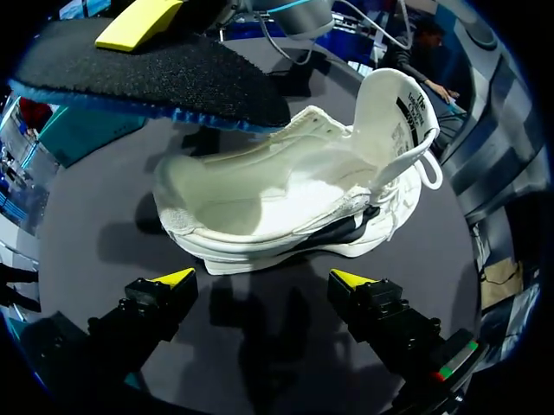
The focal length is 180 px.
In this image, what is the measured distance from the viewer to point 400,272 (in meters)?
0.181

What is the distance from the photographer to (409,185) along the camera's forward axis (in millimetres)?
160

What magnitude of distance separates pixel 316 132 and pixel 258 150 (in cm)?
4.7

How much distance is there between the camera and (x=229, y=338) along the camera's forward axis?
15.0 cm

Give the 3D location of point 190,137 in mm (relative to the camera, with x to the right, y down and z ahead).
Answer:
(-131, -112, 260)

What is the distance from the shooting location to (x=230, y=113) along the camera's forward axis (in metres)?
0.054

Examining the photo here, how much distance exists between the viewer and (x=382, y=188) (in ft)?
0.345

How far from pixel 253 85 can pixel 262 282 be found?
0.564 ft

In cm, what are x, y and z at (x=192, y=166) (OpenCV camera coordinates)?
(-5.0, -2.6, 10.7)

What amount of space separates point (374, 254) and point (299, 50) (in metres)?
0.693

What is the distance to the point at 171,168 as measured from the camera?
0.091 m

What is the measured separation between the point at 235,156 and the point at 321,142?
0.070 metres

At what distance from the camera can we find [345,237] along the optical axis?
0.516 ft

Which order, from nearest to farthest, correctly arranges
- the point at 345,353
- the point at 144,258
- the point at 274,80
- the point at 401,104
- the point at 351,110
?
1. the point at 401,104
2. the point at 345,353
3. the point at 144,258
4. the point at 351,110
5. the point at 274,80

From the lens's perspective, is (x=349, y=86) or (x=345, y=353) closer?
(x=345, y=353)

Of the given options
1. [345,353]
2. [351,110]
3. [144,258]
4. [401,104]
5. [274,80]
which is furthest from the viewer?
[274,80]

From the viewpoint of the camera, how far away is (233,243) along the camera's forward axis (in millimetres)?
108

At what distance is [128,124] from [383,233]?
1.479 ft

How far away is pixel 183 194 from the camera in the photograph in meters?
0.099

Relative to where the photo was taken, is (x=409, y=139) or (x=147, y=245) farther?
(x=147, y=245)

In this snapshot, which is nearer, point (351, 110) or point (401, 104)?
point (401, 104)

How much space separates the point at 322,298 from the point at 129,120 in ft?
1.413

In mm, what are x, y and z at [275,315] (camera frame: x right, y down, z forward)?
(5, 110, 164)
